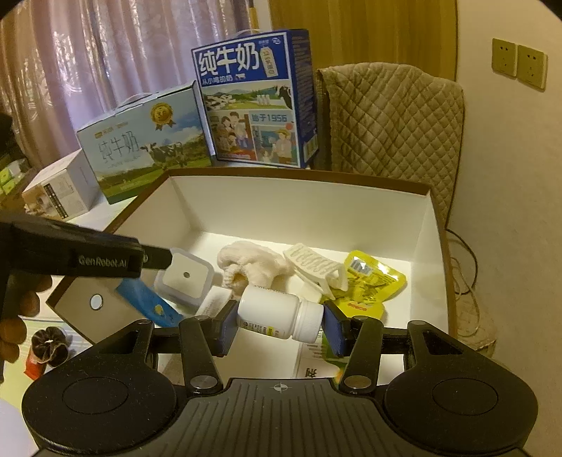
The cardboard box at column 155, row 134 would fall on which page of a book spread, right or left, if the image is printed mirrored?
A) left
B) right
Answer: B
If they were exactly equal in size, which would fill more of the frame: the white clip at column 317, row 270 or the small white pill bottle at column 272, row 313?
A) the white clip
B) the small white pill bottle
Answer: B
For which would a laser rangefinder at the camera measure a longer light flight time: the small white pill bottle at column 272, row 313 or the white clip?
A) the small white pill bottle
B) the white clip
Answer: B
